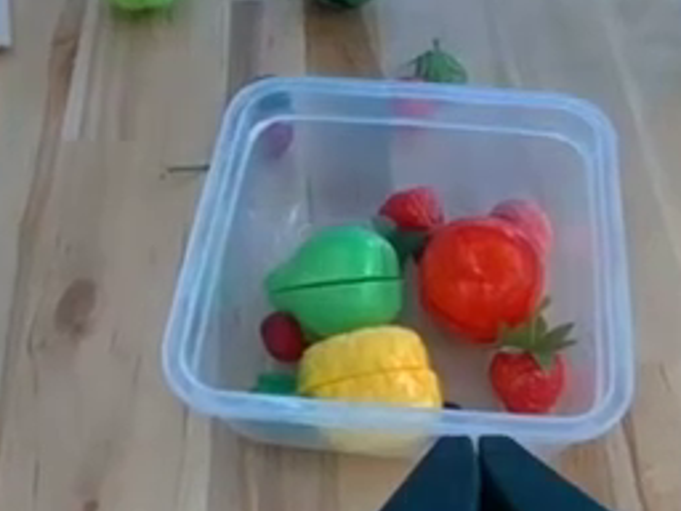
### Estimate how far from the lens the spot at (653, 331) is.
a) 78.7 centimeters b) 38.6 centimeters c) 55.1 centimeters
b

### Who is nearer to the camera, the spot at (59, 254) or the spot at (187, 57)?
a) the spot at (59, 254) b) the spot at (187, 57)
a

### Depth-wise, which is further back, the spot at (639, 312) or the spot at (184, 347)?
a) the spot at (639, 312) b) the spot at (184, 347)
a

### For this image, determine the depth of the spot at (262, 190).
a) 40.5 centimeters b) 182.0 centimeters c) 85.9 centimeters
a

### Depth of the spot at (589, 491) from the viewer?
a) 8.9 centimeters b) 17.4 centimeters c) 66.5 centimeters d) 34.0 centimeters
d

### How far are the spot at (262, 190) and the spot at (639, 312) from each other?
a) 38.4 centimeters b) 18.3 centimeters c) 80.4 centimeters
b

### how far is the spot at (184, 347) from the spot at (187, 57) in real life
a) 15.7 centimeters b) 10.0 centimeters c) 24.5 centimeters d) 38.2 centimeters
c

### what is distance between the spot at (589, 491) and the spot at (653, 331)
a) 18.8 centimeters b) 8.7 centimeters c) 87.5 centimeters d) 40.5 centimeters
b

